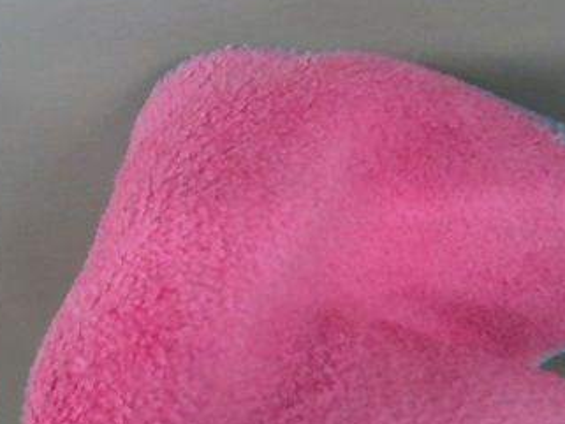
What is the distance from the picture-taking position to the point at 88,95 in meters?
0.185

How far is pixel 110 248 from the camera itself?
12.7 cm

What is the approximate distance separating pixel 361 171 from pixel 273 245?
31 mm

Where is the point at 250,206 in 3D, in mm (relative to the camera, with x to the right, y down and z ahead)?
(-6, -1, 133)

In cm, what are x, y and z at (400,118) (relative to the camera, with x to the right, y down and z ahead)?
(2.6, -2.1, 15.6)

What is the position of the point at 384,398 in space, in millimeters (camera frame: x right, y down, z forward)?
(19, 34, 125)

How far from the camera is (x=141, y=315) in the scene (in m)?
0.117

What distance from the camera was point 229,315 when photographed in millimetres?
121

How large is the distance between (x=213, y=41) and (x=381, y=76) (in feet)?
0.156

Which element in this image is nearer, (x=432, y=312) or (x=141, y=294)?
(x=141, y=294)

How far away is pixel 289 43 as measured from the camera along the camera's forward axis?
0.180m

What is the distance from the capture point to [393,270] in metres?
0.150

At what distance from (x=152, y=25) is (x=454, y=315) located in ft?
0.346

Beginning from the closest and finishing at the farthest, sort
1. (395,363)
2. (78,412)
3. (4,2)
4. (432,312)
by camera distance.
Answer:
1. (78,412)
2. (395,363)
3. (432,312)
4. (4,2)

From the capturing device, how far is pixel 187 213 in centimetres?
13.0

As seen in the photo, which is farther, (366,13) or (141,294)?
(366,13)

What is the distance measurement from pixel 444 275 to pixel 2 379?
14.4 cm

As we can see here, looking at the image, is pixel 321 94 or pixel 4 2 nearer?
pixel 321 94

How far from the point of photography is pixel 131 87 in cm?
18.4

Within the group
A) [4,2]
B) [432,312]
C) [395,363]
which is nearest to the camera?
[395,363]

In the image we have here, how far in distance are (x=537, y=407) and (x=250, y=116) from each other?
8.3cm

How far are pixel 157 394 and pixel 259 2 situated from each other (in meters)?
0.109

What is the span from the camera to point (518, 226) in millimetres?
158
